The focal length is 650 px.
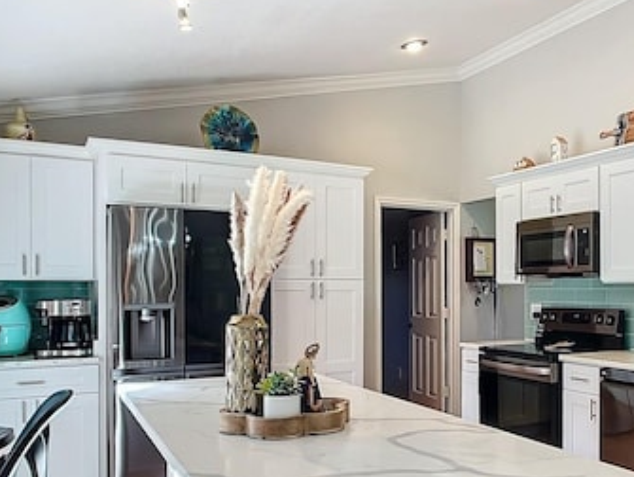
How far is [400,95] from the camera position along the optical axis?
546cm

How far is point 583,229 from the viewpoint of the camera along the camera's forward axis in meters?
3.75

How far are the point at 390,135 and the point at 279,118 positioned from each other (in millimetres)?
920

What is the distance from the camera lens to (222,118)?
4.65 m

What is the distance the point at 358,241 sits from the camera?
484cm

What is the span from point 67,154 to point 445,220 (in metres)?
2.90

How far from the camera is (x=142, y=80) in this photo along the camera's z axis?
4577mm

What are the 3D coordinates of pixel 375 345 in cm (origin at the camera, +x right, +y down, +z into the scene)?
(48, 85, 513)

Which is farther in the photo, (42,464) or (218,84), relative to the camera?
(218,84)

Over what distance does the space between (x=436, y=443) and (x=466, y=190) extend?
4.07 metres

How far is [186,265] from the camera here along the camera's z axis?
4082mm

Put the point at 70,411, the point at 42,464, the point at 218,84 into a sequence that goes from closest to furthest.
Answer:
the point at 42,464, the point at 70,411, the point at 218,84

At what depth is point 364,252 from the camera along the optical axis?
512cm

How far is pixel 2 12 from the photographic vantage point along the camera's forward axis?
3.24m

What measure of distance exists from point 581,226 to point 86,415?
3151 mm

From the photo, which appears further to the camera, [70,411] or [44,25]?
[70,411]

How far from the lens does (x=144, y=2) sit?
10.7 ft

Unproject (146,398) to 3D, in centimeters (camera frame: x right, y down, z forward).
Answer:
(-59, 57, 242)

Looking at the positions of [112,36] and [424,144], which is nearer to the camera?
[112,36]

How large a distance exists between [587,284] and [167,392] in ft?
9.65

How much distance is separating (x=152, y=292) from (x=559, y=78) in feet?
10.0

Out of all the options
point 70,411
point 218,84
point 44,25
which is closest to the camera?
point 44,25

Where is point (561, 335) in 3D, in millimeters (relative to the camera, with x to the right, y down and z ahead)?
(1694, 676, 4294)
